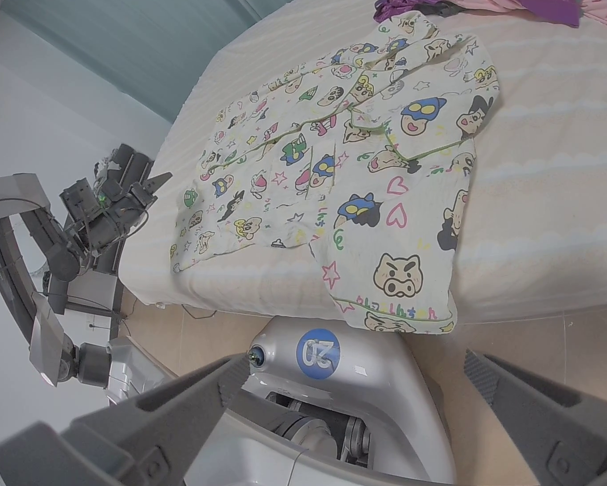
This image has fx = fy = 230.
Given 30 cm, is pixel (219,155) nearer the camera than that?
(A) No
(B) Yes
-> A
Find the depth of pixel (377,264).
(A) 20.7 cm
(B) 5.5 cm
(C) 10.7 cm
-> A
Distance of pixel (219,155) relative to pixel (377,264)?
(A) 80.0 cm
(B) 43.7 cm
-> B
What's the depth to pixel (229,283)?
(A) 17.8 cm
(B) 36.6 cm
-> B
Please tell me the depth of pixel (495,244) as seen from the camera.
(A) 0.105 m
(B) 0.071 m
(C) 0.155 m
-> C
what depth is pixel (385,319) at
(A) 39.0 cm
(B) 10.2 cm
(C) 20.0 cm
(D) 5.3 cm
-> C
